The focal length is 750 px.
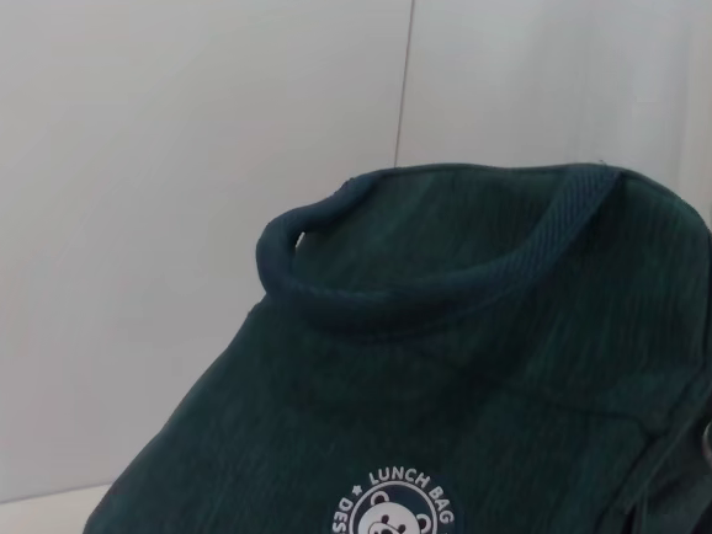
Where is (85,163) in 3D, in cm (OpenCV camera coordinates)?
(-16.0, -6.2, 44.6)

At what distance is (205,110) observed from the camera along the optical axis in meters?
0.505

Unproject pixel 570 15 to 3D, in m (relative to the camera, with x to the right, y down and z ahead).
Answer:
(0.245, -0.288, 0.862)

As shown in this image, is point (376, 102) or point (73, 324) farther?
point (376, 102)

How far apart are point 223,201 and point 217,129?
0.049m

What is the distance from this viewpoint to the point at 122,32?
0.456 meters

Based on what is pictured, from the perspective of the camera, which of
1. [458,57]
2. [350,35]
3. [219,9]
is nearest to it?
[219,9]

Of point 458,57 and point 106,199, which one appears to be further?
point 458,57

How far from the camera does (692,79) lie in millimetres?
1172

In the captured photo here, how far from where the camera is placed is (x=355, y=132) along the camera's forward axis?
61.6 centimetres

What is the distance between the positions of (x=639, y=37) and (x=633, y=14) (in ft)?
0.116

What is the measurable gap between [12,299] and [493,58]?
1.708 feet

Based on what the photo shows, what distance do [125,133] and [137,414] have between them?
0.590 ft

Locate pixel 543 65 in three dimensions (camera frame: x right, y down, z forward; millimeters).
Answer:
(207, -222, 830)

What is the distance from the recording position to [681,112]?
3.782 feet

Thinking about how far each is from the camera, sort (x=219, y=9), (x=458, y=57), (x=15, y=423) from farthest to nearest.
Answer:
(x=458, y=57)
(x=219, y=9)
(x=15, y=423)

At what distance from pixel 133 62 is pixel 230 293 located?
0.555 feet

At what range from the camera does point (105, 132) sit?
17.86 inches

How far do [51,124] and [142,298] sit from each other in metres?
0.120

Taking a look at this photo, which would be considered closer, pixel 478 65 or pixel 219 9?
pixel 219 9

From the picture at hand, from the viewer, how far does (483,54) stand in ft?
2.434

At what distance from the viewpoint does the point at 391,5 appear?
2.080ft

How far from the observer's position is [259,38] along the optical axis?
0.534 meters
